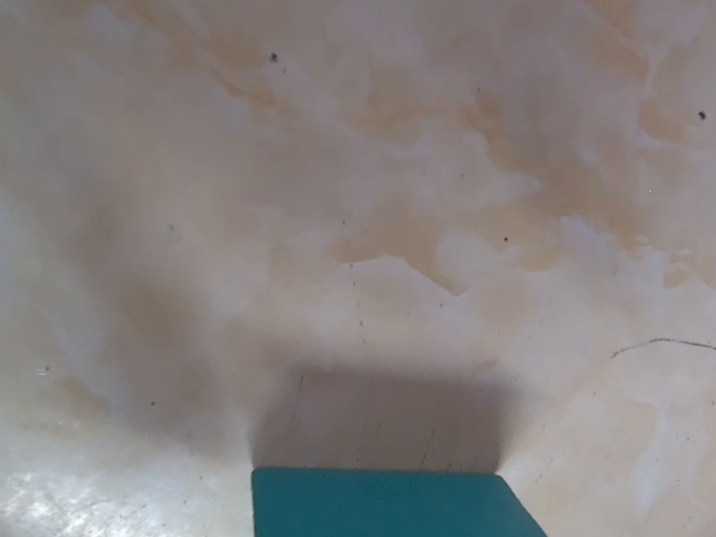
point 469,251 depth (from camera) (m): 0.119
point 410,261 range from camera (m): 0.117
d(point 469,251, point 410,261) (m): 0.013
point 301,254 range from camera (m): 0.112
